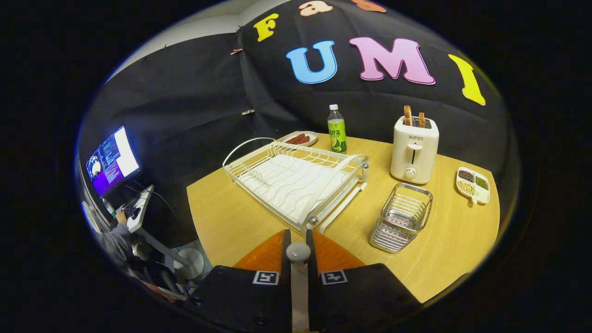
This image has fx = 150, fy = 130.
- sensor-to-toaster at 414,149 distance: 26 centimetres.
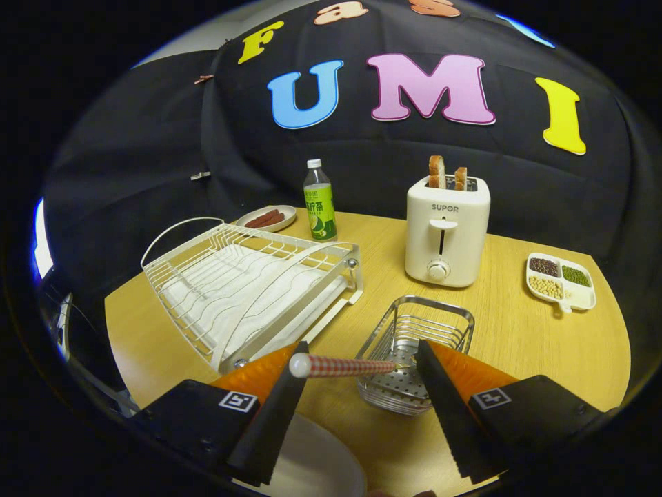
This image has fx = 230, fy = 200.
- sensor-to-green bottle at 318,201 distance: 46 centimetres.
